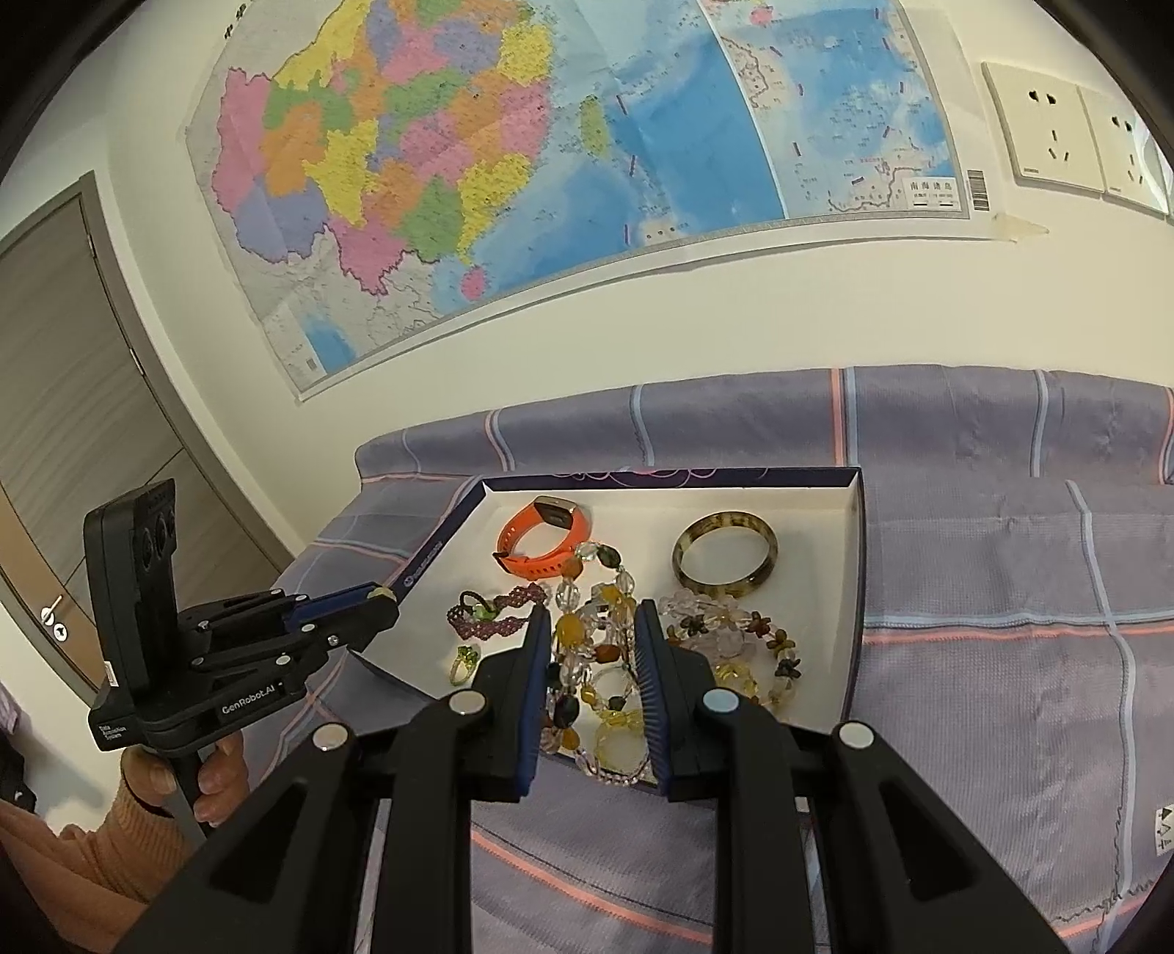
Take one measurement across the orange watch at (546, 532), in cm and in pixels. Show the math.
Real size ≈ 6.4 cm
Endpoints: (513, 574), (571, 502)
Size in pixels = sqrt((571 - 513)^2 + (574 - 502)^2) = 92 px
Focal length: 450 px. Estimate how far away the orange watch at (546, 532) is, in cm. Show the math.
Depth = focal length * real size / size in pixels = 450 * 6.4 / 92 = 31.3 cm
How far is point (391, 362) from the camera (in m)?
0.49
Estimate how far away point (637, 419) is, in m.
0.37
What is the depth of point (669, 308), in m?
0.32
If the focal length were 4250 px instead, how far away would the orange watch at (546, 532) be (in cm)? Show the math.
Depth = focal length * real size / size in pixels = 4250 * 6.4 / 92 = 295.7 cm
